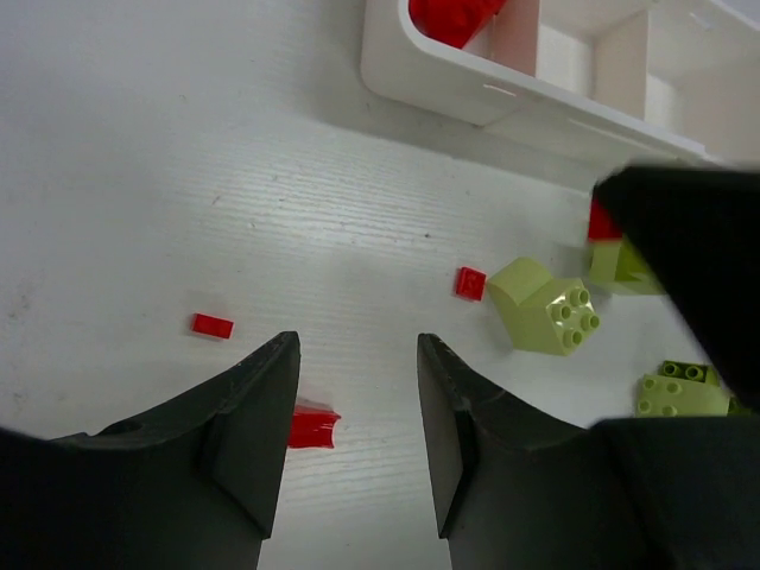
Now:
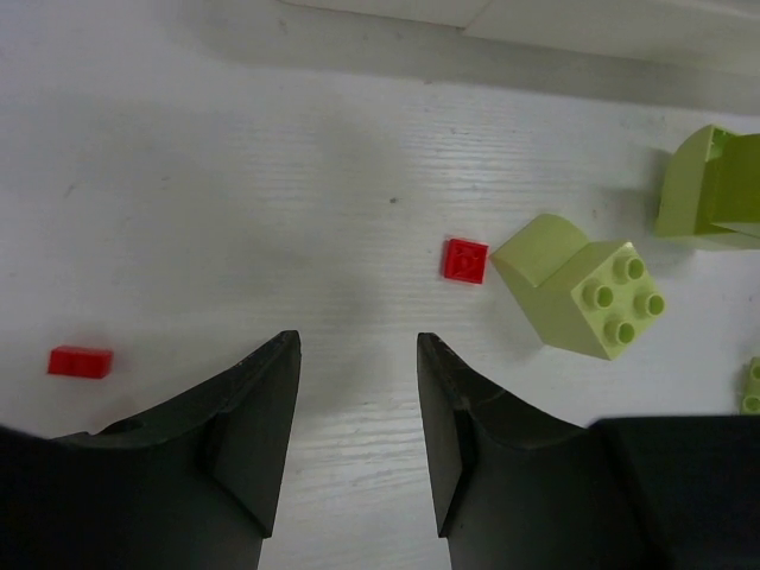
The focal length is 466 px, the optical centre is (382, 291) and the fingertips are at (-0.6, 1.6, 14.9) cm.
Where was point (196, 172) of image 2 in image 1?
[302, 199]
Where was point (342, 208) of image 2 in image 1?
[393, 237]
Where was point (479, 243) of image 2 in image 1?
[481, 272]
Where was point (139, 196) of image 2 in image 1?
[262, 211]
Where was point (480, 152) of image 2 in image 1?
[483, 210]
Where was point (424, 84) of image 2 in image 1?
[452, 159]
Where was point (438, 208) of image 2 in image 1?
[455, 245]
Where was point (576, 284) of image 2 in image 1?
[549, 302]
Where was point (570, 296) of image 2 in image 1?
[545, 310]
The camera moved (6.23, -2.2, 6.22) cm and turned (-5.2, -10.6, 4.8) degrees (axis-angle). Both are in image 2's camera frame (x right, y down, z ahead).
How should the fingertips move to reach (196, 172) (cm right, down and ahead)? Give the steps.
Match in image 1: (302, 199)
Lens distortion: small
Without the rotation = (302, 199) rotated by (5.2, 10.6, -4.8) degrees = (379, 159)
Disparity in x = 379 - 196 = 183 px
Pixels from centre = 379 - 382 = -3 px
Depth = (focal length × move right - pixels from centre × move ahead) / disparity = (466 × 6.23 - (-3) × 6.22) / 183 = (2903.18 - (-18.66)) / 183 = 2921.84 / 183 = 16.0 cm
Right of the camera = (x - centre x) × depth / focal length = (196 - 382) × 16.0 / 466 = -6.4 cm
Down from the camera = (y - centre y) × depth / focal length = (172 - 291) × 16.0 / 466 = -4.1 cm
From the fingertips = (right, down, depth) - fingertips = (-6.4, -4.1, 16.0) - (-0.6, 1.6, 14.9) = (-5.8, -5.7, 1.1) cm
Between the fingers? no
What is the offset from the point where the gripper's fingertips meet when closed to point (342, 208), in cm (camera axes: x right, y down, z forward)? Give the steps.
Match in image 1: (393, 237)
Lens distortion: small
Without the rotation = (393, 237) rotated by (5.2, 10.6, -4.8) degrees = (475, 187)
Disparity in x = 475 - 342 = 133 px
Pixels from centre = 475 - 382 = 93 px
Depth = (focal length × move right - pixels from centre × move ahead) / disparity = (466 × 6.23 - 93 × 6.22) / 133 = (2903.18 - 578.46) / 133 = 2324.72 / 133 = 17.5 cm
Right of the camera = (x - centre x) × depth / focal length = (342 - 382) × 17.5 / 466 = -1.5 cm
Down from the camera = (y - centre y) × depth / focal length = (208 - 291) × 17.5 / 466 = -3.1 cm
From the fingertips = (right, down, depth) - fingertips = (-1.5, -3.1, 17.5) - (-0.6, 1.6, 14.9) = (-0.9, -4.7, 2.6) cm
Between the fingers? no
